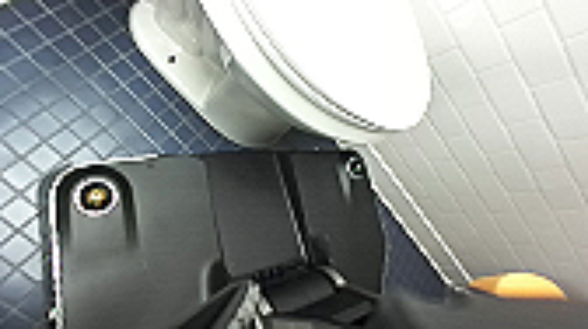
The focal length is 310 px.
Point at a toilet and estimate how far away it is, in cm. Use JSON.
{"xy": [309, 64], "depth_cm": 47.4}
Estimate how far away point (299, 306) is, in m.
0.474
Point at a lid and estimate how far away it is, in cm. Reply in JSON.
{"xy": [344, 43], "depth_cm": 52.4}
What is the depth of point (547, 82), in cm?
64.4
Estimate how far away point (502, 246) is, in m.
1.056
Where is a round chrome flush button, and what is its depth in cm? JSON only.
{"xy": [96, 190], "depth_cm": 43.8}
